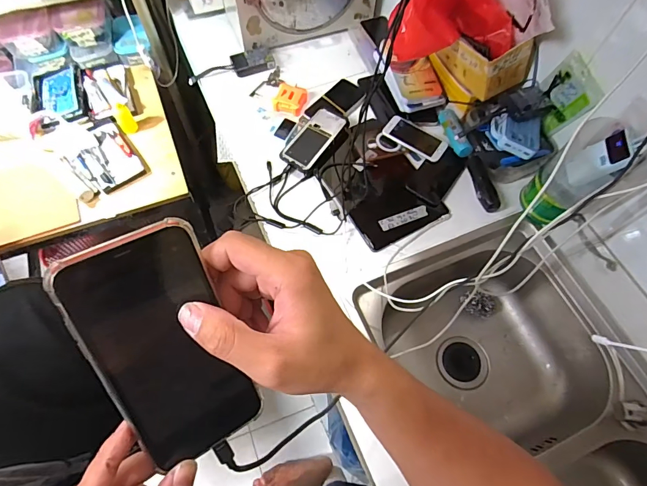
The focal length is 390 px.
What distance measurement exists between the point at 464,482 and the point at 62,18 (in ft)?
4.005

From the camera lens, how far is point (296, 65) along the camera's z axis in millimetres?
903

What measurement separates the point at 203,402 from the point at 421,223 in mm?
578

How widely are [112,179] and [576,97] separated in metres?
0.933

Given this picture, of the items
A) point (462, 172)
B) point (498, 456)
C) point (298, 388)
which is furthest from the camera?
point (462, 172)

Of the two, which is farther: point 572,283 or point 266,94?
point 266,94

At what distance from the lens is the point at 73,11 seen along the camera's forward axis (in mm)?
941

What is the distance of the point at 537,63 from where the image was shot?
2.307 ft

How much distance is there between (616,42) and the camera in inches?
22.62

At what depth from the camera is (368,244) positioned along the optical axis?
0.726 metres

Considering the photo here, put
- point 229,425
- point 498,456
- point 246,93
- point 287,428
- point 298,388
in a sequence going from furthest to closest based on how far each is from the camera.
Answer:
point 287,428 > point 246,93 > point 498,456 > point 229,425 > point 298,388

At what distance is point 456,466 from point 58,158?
978mm

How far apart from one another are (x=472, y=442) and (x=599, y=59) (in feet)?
2.040

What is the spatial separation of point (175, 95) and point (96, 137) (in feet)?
1.118

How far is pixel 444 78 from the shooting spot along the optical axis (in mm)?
808

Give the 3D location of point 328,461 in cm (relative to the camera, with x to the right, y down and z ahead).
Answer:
(1.6, 67.5, 119.9)

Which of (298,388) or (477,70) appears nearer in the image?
(298,388)

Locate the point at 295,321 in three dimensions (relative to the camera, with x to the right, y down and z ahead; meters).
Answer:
(-0.017, 0.047, 0.231)

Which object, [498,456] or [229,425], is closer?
[229,425]

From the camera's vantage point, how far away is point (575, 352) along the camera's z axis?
0.719 m

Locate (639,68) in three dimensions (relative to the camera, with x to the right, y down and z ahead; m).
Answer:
(0.450, -0.248, 0.554)

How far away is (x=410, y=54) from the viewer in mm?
684

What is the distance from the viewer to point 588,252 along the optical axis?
0.716 m
